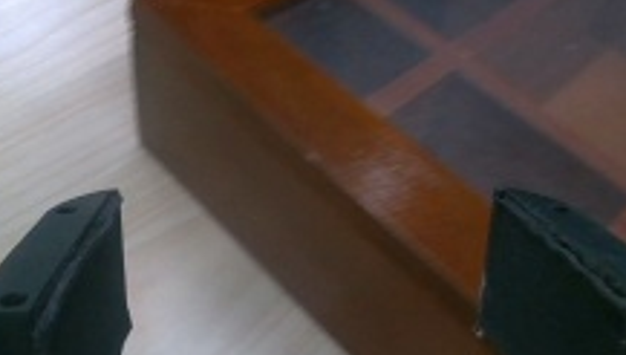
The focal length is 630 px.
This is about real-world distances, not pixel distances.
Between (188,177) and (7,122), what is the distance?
0.236 feet

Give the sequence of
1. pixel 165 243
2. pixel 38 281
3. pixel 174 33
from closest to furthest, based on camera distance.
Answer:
pixel 38 281 < pixel 174 33 < pixel 165 243

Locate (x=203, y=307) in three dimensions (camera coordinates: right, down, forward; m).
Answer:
(-0.033, 0.039, 0.184)

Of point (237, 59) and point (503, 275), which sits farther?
point (237, 59)

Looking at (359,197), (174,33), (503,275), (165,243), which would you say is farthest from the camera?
(165,243)

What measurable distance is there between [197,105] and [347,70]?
0.142 ft

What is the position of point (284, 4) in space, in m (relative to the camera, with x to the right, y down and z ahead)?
(-0.009, -0.052, 0.189)

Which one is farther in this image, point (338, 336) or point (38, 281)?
point (338, 336)

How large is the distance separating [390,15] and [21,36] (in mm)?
145

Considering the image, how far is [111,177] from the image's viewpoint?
0.21m

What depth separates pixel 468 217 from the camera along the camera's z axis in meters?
0.15

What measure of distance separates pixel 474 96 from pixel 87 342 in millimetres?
136

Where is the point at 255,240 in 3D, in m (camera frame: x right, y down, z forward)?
(-0.018, 0.019, 0.189)

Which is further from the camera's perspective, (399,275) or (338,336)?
(338,336)

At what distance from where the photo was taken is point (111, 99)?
0.742 feet

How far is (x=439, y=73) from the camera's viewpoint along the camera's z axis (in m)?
0.19

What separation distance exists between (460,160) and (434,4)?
6.2cm

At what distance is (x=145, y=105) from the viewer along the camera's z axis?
0.20 m

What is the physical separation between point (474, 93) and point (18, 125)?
152mm

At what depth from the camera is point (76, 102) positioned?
0.22m

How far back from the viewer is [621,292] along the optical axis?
0.07m

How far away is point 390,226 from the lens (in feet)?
0.47

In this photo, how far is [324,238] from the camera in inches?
6.40
